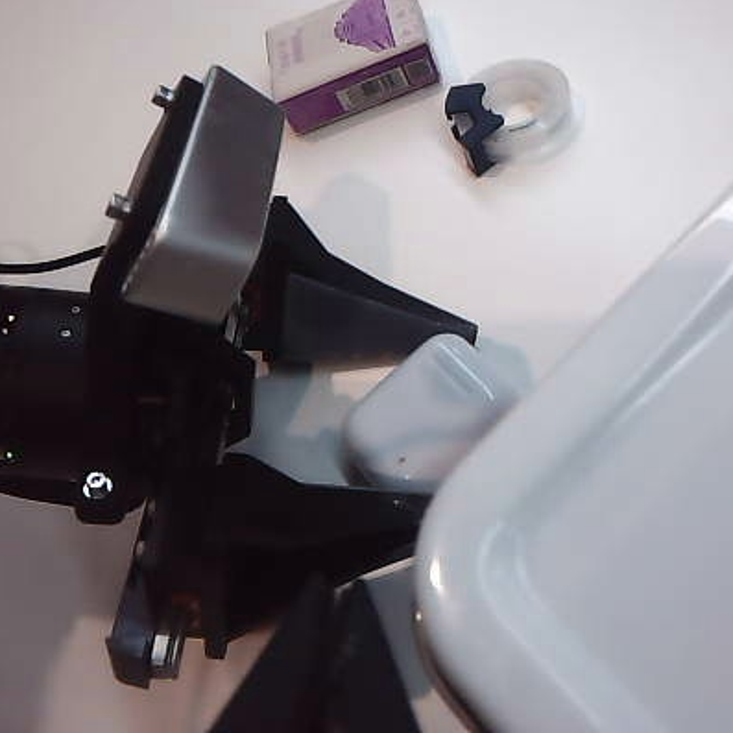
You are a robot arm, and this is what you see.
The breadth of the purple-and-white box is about 7.4 cm.
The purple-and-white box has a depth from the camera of 37.3 cm.
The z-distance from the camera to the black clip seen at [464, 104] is 34.8 cm.
